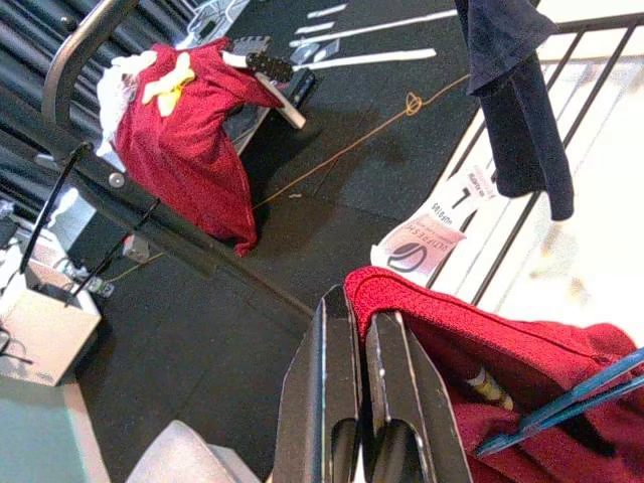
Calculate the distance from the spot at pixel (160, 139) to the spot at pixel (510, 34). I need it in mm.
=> 1250 mm
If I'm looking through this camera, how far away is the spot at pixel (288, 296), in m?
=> 0.448 m
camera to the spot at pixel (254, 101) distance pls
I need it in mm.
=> 1395 mm
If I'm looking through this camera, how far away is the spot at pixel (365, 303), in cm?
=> 8.5 cm
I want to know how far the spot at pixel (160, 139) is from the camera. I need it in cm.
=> 139.3 cm
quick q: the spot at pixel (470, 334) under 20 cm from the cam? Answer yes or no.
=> yes
